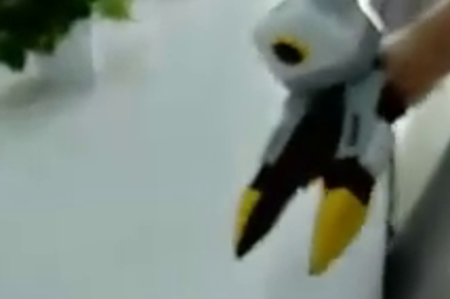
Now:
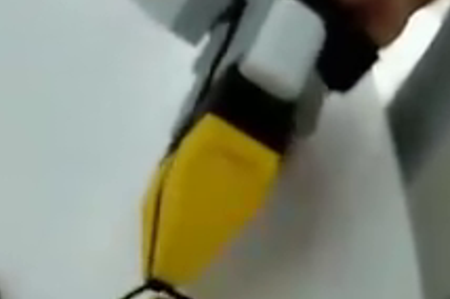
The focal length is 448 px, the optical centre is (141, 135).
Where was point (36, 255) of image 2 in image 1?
out of view
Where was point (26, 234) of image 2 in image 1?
out of view
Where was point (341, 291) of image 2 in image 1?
out of view
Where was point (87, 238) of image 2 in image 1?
out of view
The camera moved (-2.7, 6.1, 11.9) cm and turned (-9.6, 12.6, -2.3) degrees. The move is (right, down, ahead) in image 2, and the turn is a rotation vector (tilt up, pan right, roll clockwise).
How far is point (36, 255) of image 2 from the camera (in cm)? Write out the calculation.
In image 1: out of view, so can't triangulate
Depth ≈ 17.9 cm
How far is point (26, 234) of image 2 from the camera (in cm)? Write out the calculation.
In image 1: out of view, so can't triangulate
Depth ≈ 18.8 cm
